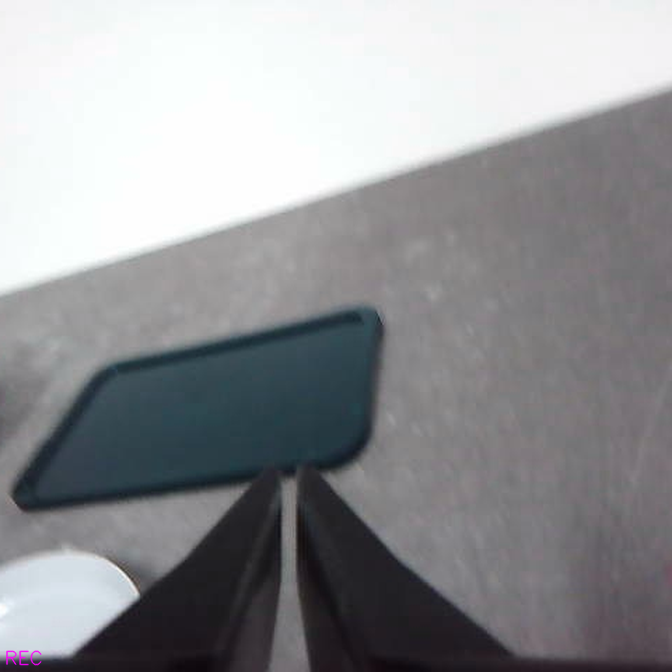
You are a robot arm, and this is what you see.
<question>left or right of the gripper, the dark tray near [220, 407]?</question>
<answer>For the dark tray near [220, 407], it's left.</answer>
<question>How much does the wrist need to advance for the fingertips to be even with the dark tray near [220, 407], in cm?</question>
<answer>29.8 cm along the approach axis.</answer>
